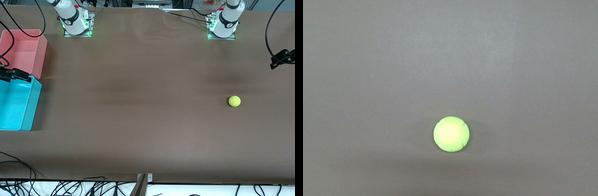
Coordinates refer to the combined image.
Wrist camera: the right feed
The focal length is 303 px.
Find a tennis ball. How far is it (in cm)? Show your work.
Location: (452, 133)
Edges: (433, 133), (469, 133)
Apparent size = 469 - 433 = 36 px
Physical size ≈ 6.7 cm
Distance = focal length * physical size / apparent size = 303 * 6.7 / 36 = 56.4 cm
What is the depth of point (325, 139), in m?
0.603
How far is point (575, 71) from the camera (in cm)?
56.8
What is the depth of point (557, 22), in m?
0.557
